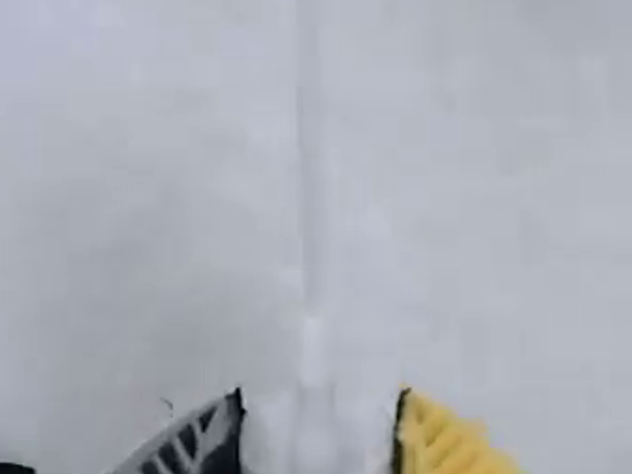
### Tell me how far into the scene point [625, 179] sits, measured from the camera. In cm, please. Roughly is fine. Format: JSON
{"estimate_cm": 19}

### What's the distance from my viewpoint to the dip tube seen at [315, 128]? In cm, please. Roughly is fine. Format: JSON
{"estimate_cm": 21}

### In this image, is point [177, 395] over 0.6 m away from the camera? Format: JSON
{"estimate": false}

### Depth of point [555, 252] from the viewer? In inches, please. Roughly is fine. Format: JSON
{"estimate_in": 8}

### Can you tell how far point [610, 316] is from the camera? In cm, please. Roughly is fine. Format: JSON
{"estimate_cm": 20}

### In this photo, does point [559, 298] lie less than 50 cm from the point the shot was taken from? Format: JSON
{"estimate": true}

